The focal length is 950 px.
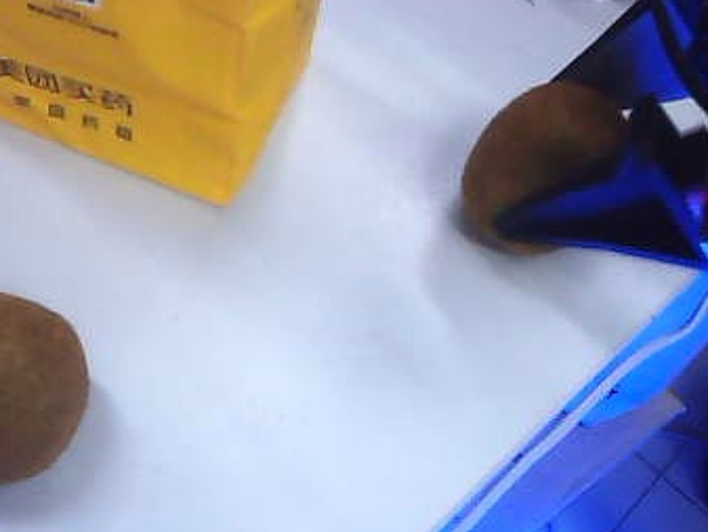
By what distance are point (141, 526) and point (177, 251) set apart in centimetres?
10.6

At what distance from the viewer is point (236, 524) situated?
0.298m

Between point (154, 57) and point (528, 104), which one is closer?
point (154, 57)

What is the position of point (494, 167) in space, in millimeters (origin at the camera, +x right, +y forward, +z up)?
(52, 360, 36)

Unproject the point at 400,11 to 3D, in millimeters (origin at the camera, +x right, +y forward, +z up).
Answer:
(21, 449, 116)

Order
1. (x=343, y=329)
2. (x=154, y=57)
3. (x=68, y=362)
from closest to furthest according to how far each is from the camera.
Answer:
1. (x=68, y=362)
2. (x=154, y=57)
3. (x=343, y=329)

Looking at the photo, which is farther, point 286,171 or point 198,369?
point 286,171

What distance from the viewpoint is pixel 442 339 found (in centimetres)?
35.4

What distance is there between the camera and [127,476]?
0.299 meters

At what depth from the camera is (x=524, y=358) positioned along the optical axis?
14.06 inches

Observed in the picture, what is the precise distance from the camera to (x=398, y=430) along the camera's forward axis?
1.081ft

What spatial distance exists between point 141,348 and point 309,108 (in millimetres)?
135

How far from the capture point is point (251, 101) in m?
0.331

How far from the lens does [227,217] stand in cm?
36.5

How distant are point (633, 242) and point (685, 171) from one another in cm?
3.4

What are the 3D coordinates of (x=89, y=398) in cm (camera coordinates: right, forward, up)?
(-8.8, 31.2, -4.4)

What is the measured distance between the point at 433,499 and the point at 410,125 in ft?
0.547

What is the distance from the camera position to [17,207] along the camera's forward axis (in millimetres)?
348

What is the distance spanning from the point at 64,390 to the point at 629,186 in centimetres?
19.4

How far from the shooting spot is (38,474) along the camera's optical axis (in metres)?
0.293

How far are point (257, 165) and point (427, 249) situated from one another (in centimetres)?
7.6

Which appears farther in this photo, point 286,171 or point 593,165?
point 286,171

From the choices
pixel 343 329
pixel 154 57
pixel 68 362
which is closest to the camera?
pixel 68 362
